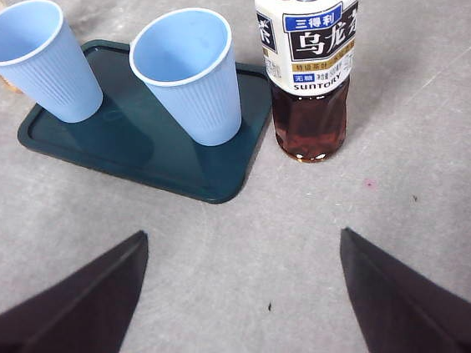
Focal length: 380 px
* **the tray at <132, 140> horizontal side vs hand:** Left
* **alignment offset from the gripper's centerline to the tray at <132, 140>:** Left by 11 centimeters and down by 6 centimeters
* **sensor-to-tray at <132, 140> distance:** 39 centimeters
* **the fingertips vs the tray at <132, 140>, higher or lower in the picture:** Lower
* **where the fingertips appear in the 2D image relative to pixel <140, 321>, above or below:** Above
